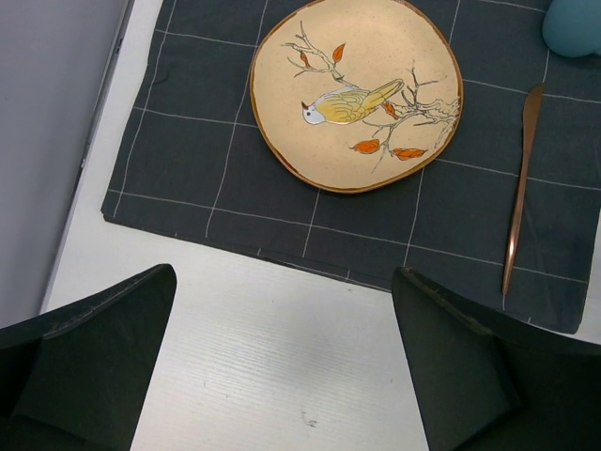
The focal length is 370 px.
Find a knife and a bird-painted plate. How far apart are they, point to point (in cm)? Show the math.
Knife: pixel (535, 96), depth ≈ 35.8 cm
Bird-painted plate: pixel (358, 86), depth ≈ 36.1 cm
Offset across the image ≈ 17.5 cm
Depth offset = 36.1 − 35.8 = 0.3 cm
Total distance = √(offset across the image² + depth offset²) = √(17.5² + 0.3²) = 17.5 cm
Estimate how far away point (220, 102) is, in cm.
37.4
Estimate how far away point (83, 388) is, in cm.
8.6
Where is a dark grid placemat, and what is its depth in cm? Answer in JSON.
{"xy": [199, 178], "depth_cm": 36.6}
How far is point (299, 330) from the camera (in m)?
0.35
